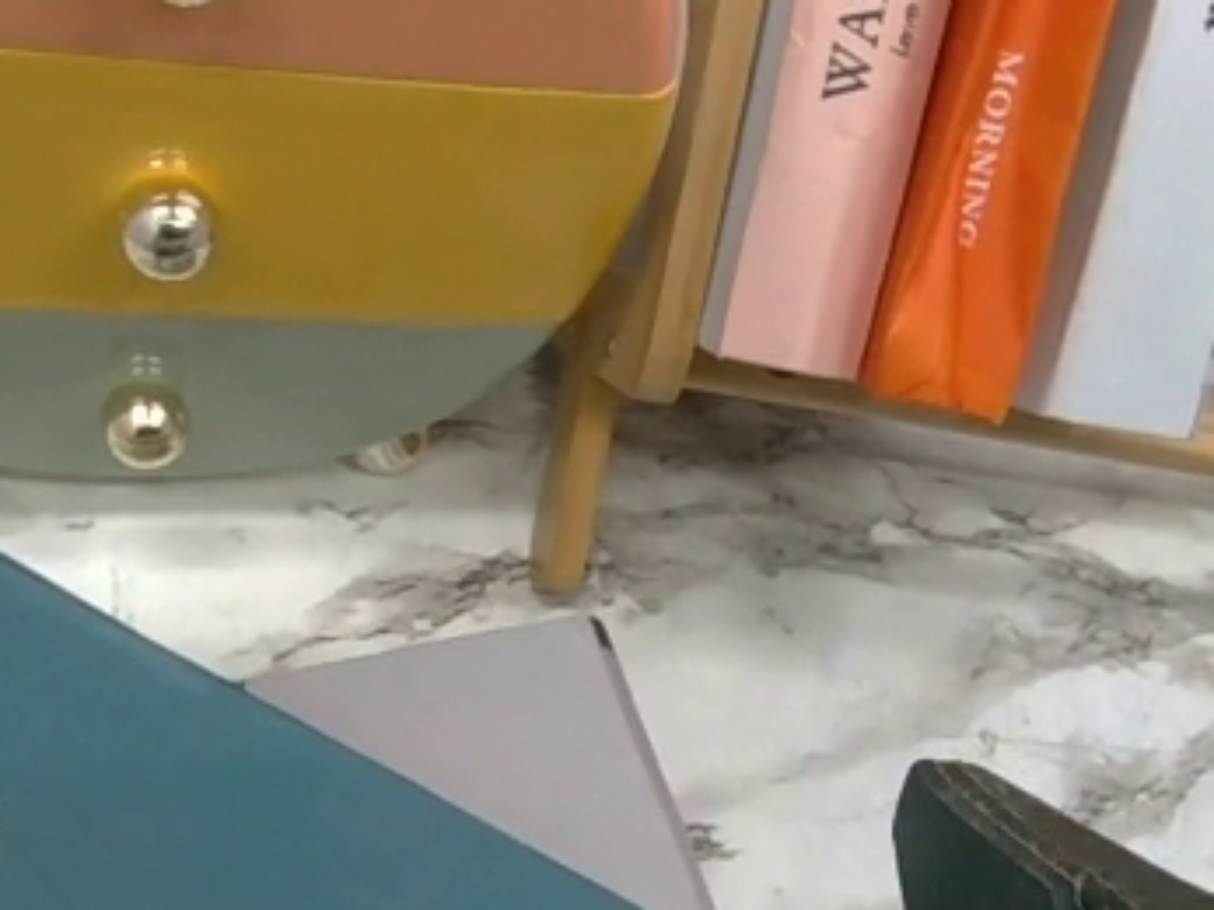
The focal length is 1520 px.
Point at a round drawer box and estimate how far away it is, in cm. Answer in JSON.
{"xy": [120, 99], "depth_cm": 31.1}
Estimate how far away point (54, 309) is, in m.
0.362
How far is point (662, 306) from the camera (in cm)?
37.8
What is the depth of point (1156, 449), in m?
0.454
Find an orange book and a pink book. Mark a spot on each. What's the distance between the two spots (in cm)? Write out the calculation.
Orange book: pixel (1047, 99), depth ≈ 33.9 cm
Pink book: pixel (865, 64), depth ≈ 33.9 cm
Offset across the image ≈ 4.2 cm
Depth offset = 33.9 - 33.9 = 0.0 cm
Distance = √(offset across the image² + depth offset²) = √(4.2² + 0.0²) = 4.2 cm
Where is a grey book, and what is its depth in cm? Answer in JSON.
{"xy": [488, 764], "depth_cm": 31.8}
